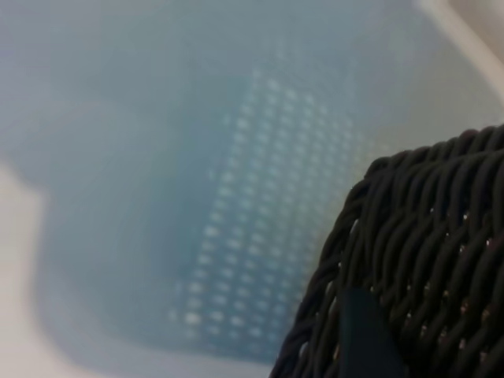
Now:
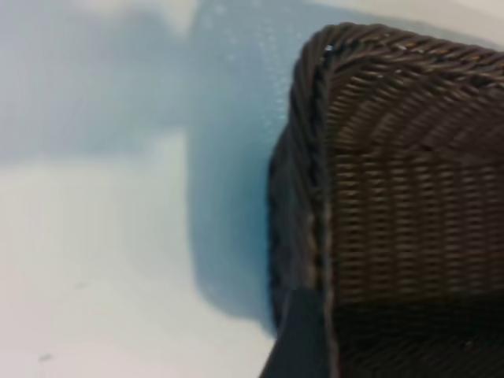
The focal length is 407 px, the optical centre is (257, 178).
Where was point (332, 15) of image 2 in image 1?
[419, 107]
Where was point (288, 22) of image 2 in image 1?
[379, 101]
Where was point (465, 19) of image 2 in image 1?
out of view
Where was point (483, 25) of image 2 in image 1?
out of view
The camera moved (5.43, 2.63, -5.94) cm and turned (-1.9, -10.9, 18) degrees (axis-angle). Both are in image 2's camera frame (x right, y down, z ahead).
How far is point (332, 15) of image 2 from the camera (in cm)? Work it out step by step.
Same point in image 1: (419, 107)
Lens distortion: small
Without the rotation = (419, 107) rotated by (1.9, 10.9, -18) degrees = (481, 21)
Disparity in x = 481 - 332 = 149 px
Pixels from centre = 481 - 257 = 224 px
Depth = (focal length · move right - pixels from centre · move ahead) / disparity = (407 · 5.43 - 224 · (-5.94)) / 149 = (2210.01 - (-1330.56)) / 149 = 3540.57 / 149 = 23.8 cm
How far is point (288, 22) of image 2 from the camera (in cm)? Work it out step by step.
Same point in image 1: (379, 101)
Lens distortion: small
Without the rotation = (379, 101) rotated by (1.9, 10.9, -18) degrees = (434, 31)
Disparity in x = 434 - 288 = 146 px
Pixels from centre = 434 - 257 = 177 px
Depth = (focal length · move right - pixels from centre · move ahead) / disparity = (407 · 5.43 - 177 · (-5.94)) / 146 = (2210.01 - (-1051.38)) / 146 = 3261.39 / 146 = 22.3 cm
